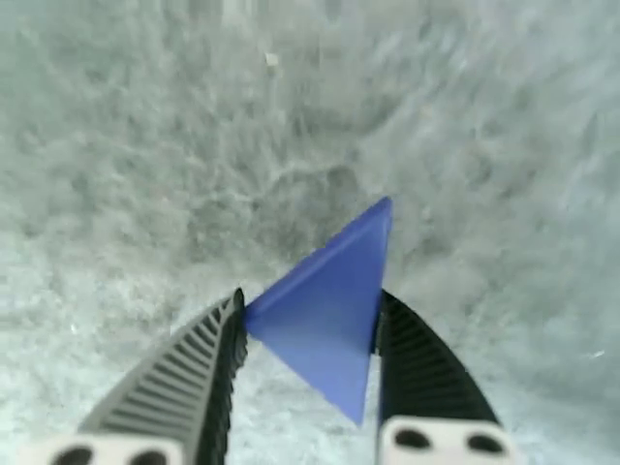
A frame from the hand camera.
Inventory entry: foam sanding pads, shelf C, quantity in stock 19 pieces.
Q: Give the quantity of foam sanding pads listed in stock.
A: The entry lists 19 pieces in stock.
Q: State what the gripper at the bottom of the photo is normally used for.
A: Grasping and holding objects
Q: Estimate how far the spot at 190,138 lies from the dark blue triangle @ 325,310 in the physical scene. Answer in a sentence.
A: The distance of the dark blue triangle @ 325,310 from the spot at 190,138 is about 6.0 cm.
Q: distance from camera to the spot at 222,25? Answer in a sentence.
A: The spot at 222,25 has a depth from the camera of 10.8 cm.
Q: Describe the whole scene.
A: Two black, ribbed gripper fingers with white bases reach in from the bottom of the photo and hold a blue triangular block between them. Behind it is a mottled grey surface with lighter and darker patches, and nothing else stands on it.
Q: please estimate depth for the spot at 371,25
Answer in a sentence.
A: In camera coordinates, the spot at 371,25 has a depth of 11.0 cm.
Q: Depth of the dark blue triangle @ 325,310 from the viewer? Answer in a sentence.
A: The camera is separated from the dark blue triangle @ 325,310 by 11.6 cm.
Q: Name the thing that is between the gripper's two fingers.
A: A blue triangular block
